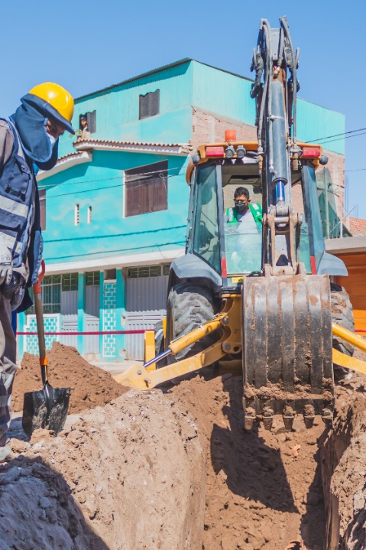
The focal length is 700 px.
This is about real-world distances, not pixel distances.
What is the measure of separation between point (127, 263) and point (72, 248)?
10.2 ft

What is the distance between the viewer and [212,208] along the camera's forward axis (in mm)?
6570

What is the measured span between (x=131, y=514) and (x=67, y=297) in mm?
20279

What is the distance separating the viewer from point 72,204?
23.5 metres

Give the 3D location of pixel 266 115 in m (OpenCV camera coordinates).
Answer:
(0.60, -1.14, 5.09)

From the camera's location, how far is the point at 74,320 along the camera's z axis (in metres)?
23.2

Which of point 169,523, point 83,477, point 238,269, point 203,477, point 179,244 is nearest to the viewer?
point 83,477

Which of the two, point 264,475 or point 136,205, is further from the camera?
point 136,205

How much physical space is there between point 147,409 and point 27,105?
2.32 m

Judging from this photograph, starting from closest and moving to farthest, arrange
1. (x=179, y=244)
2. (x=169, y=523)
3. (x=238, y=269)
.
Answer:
(x=169, y=523) < (x=238, y=269) < (x=179, y=244)

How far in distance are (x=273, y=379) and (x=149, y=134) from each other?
1885 centimetres

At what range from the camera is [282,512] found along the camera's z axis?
4879mm

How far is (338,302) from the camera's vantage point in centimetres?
615

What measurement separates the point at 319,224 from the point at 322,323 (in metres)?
2.84

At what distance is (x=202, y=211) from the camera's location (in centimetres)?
669

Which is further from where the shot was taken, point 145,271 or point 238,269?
point 145,271

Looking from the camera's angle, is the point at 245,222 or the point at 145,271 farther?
the point at 145,271

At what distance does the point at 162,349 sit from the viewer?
7327 millimetres

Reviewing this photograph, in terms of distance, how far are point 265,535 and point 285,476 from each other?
2.05 ft

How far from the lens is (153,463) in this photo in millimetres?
4145

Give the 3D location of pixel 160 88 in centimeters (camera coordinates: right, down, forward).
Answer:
(-69, -574, 2184)

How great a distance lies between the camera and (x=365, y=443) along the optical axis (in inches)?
154

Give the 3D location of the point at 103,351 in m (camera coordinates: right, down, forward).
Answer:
(-2.50, 2.40, 21.71)
